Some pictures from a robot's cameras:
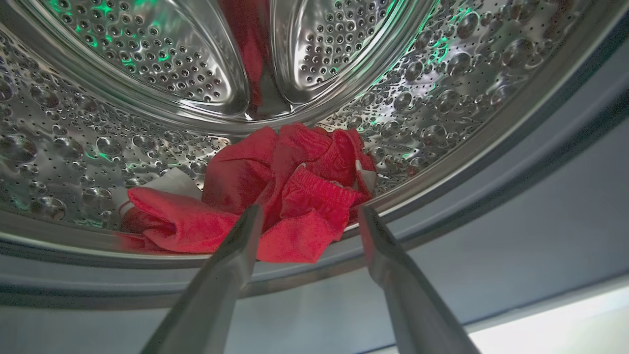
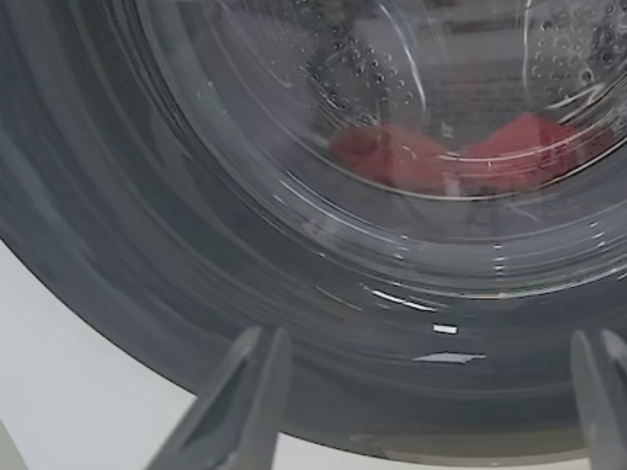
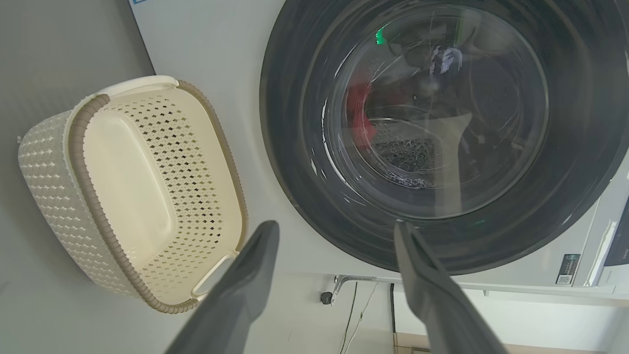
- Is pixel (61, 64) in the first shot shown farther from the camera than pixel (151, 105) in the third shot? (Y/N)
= N
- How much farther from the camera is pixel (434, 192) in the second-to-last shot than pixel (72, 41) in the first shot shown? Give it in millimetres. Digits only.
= 142
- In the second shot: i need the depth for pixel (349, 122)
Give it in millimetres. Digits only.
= 367
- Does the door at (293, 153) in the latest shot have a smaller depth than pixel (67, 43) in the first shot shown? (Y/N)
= N
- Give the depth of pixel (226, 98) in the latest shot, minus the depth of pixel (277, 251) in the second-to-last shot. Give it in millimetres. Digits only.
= 102
